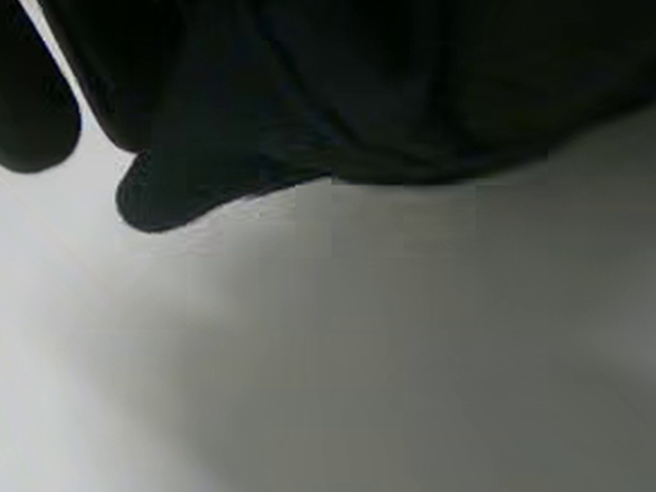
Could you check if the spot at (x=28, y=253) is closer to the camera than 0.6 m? Yes
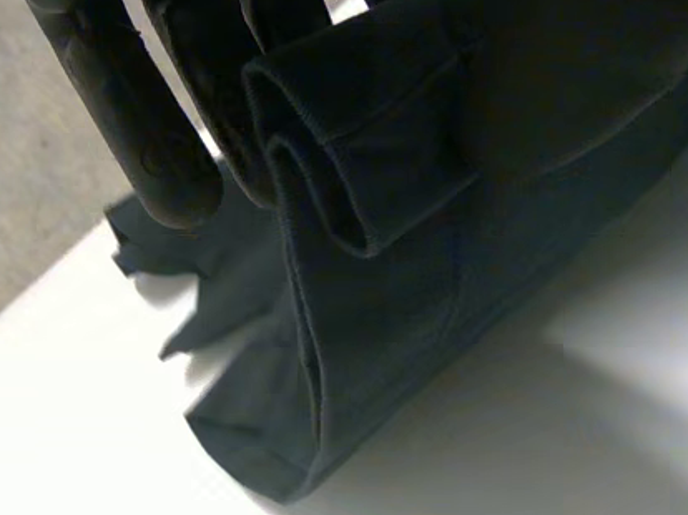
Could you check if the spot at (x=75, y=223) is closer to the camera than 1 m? Yes
